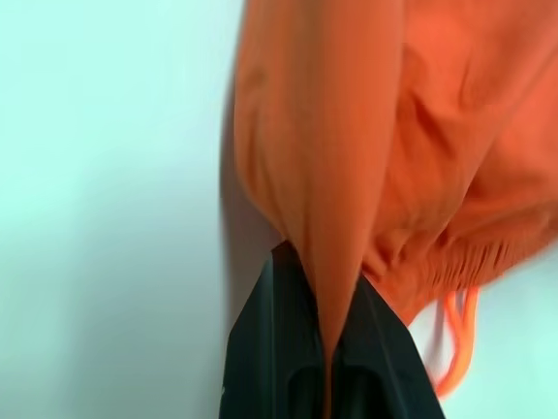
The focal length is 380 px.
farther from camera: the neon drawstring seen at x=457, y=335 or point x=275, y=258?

The neon drawstring seen at x=457, y=335.

